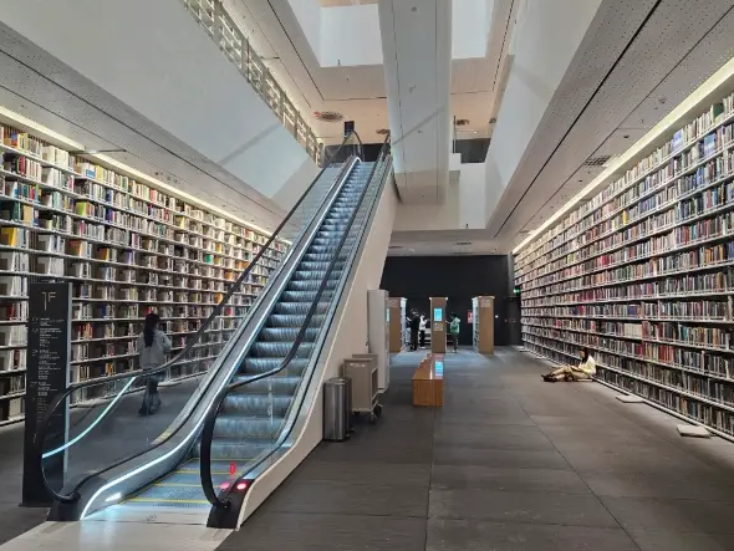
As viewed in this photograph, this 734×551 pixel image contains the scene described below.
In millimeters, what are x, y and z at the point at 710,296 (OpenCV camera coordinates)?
(3981, 245, 6413)

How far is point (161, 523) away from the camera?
3.79 m

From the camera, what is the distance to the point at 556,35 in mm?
6423

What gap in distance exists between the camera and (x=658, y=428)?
657cm

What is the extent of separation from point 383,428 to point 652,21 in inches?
196

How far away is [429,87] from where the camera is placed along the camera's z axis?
879 centimetres

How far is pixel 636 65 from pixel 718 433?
4074mm

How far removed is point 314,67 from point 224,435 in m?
10.5

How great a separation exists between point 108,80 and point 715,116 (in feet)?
21.8

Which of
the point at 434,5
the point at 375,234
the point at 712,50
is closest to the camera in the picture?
the point at 712,50

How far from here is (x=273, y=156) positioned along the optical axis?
11.5 m

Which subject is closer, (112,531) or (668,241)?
(112,531)

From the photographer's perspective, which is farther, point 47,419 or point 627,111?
point 627,111

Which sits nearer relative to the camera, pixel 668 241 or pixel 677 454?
pixel 677 454

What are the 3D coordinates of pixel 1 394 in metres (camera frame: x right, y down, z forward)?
(-4.32, 1.41, 6.69)

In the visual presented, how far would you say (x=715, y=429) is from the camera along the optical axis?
6.22 meters

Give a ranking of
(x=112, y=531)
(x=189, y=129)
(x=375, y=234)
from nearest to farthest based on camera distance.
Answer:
(x=112, y=531), (x=189, y=129), (x=375, y=234)

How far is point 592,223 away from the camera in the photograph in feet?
35.7

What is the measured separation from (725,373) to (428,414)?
11.5ft

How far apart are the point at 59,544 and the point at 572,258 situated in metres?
11.4

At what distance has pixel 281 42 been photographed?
1243cm

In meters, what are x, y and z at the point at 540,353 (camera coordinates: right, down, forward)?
(5.17, 2.34, 16.58)

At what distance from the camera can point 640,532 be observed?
3.48 metres
